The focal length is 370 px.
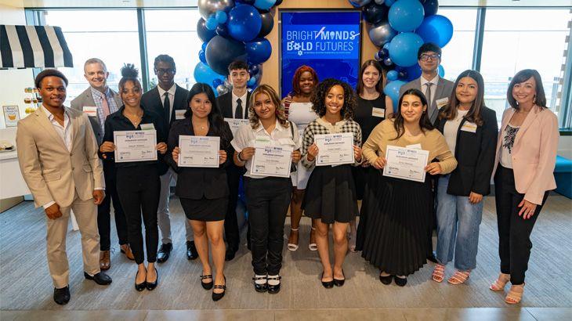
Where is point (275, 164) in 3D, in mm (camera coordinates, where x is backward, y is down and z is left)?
(-2605, 30, 74)

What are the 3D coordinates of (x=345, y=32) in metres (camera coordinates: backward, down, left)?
(-4.30, -1.47, -0.69)

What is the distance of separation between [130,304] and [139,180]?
919 mm

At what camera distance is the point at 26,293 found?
2934 millimetres

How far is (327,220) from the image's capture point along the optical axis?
2766 mm

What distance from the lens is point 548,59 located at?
5.85 metres

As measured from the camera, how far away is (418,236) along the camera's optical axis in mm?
2826

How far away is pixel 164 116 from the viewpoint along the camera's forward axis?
3285 mm

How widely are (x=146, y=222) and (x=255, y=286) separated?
974mm

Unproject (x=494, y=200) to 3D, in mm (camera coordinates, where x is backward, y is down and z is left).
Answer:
(-5188, 560, -2888)

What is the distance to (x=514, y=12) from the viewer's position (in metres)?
5.59

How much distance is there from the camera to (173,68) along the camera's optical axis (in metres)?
3.29

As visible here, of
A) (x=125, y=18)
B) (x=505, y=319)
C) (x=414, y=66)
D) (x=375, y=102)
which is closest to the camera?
(x=505, y=319)

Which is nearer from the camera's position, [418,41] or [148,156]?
[148,156]

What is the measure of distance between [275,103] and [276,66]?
1956 millimetres

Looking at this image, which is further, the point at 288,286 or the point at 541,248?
the point at 541,248

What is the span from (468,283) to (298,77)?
86.9 inches

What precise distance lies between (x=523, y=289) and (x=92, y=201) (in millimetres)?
3308

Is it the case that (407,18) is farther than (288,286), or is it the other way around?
(407,18)

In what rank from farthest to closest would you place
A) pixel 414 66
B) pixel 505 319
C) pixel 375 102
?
pixel 414 66 → pixel 375 102 → pixel 505 319

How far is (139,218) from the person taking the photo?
2.81 metres

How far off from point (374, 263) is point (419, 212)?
0.54 m

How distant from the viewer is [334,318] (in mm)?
2562
